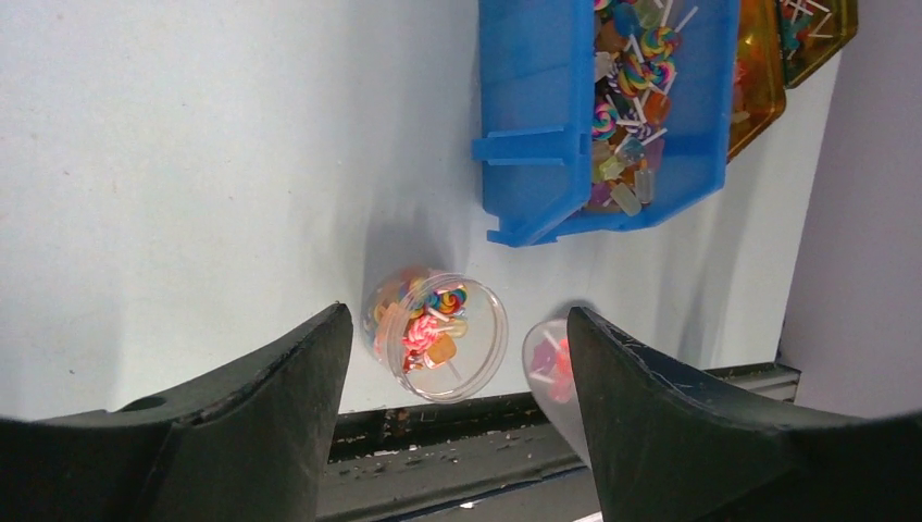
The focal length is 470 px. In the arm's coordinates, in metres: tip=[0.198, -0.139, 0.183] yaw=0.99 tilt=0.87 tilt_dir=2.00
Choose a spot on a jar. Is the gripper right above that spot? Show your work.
Jar: pixel (433, 318)
Spot straight below the gripper: (309, 248)
Gap right in the picture: about 0.070 m
Gap up in the picture: about -0.048 m
Picture right, in the arm's axes = (cos(yaw), sin(yaw)) = (cos(0.99), sin(0.99)) = (0.549, 0.836)
Picture up, in the arm's axes = (-sin(yaw), cos(yaw)) = (-0.836, 0.549)
Move = gap right * picture right + gap up * picture up = 0.070 * (0.549, 0.836) + (-0.048) * (-0.836, 0.549) = (0.079, 0.032) m
Goal = tip + move = (0.198, -0.139) + (0.079, 0.032) = (0.277, -0.107) m
Distance to move = sqrt(0.079^2 + 0.032^2) = 0.085 m
Lined up (within 0.02 m)? 0.085 >= 0.02, so no
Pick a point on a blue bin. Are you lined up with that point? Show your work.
Blue bin: pixel (533, 151)
Spot straight below the gripper: (309, 248)
Gap right in the picture: about 0.118 m
Gap up in the picture: about 0.061 m
Picture right, in the arm's axes = (cos(yaw), sin(yaw)) = (cos(0.99), sin(0.99)) = (0.549, 0.836)
Picture up, in the arm's axes = (-sin(yaw), cos(yaw)) = (-0.836, 0.549)
Move = gap right * picture right + gap up * picture up = 0.118 * (0.549, 0.836) + 0.061 * (-0.836, 0.549) = (0.014, 0.132) m
Goal = tip + move = (0.198, -0.139) + (0.014, 0.132) = (0.212, -0.007) m
Distance to move = sqrt(0.014^2 + 0.132^2) = 0.133 m
Lined up (within 0.02 m)? 0.133 >= 0.02, so no
